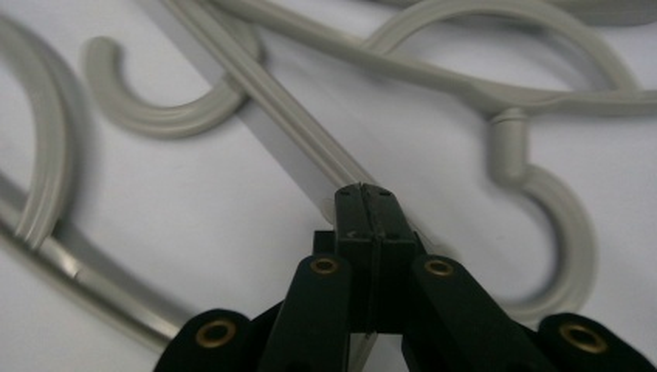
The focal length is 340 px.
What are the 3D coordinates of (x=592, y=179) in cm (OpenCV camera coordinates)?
(10.9, -0.3, 13.7)

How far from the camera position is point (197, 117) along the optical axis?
121mm

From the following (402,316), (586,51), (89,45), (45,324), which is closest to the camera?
(402,316)

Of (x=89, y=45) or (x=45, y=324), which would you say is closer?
(x=45, y=324)

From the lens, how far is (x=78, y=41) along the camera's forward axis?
0.128m

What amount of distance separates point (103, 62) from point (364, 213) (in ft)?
0.371

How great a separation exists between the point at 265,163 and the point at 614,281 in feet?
0.454

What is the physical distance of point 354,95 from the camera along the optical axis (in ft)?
0.443

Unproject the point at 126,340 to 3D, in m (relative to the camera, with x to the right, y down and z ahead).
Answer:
(-0.063, 0.048, 0.105)

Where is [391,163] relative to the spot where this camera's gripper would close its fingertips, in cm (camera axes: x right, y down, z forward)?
(1.6, -1.7, 1.7)

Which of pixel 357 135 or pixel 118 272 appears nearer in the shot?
pixel 118 272

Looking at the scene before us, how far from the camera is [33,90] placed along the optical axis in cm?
12.1

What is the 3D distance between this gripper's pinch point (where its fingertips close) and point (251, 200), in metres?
0.037

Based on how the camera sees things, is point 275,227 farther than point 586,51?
No

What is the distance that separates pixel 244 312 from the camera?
0.110 metres

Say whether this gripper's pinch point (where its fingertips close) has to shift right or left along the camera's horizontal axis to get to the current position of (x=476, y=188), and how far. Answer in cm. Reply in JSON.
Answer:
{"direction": "right", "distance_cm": 4.9}

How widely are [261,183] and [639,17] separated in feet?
0.633

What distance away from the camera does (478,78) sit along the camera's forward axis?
13.2cm

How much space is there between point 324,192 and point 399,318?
5.8cm

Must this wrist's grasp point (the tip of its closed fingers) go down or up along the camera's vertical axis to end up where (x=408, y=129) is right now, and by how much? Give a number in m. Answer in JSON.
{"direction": "up", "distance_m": 0.031}

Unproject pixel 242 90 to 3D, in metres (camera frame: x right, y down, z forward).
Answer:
(-0.032, -0.036, 0.126)

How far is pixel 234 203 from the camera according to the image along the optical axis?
119 millimetres

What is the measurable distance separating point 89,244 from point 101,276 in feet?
0.040

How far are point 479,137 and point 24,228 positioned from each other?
0.166 m

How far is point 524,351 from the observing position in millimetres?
49

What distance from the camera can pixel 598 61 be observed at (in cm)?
14.8

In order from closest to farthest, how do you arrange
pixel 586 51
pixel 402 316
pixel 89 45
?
pixel 402 316 → pixel 89 45 → pixel 586 51
